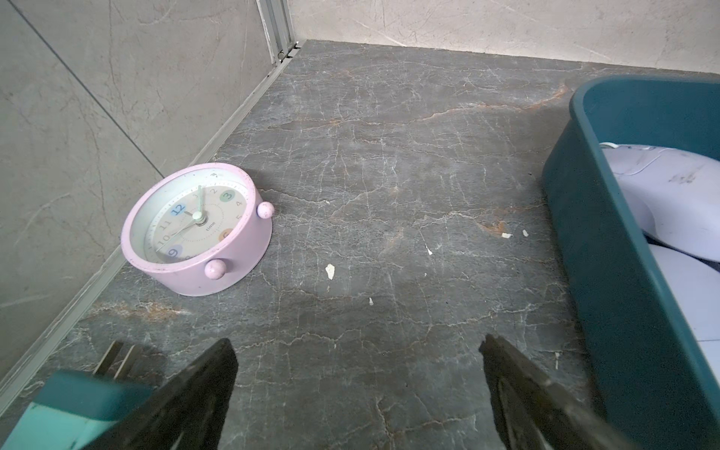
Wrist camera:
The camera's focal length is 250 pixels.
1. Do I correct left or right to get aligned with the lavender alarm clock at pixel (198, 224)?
left
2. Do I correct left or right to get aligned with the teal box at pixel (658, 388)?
right
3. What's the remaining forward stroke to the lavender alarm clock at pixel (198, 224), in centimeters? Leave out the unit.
9.1
